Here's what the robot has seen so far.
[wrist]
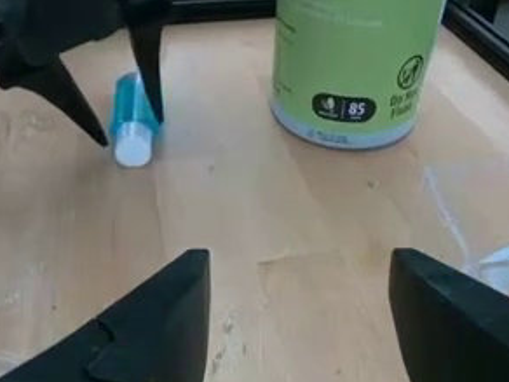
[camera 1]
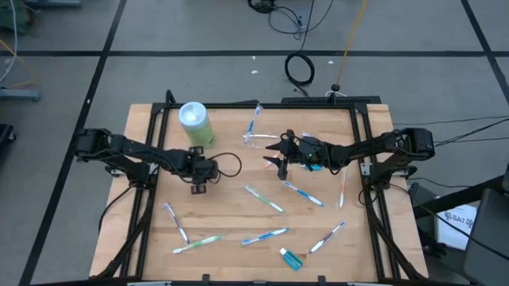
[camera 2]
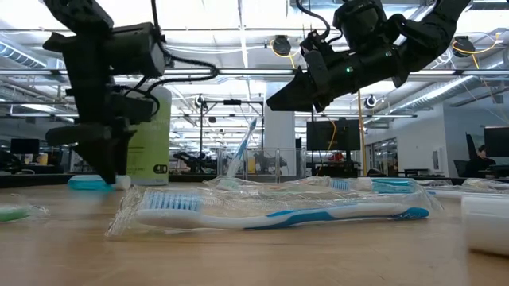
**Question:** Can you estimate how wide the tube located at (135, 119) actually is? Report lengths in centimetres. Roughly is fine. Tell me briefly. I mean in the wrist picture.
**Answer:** Just about 3 cm.

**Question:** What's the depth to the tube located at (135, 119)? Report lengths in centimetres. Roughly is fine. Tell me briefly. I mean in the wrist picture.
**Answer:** Its depth is about 37 cm.

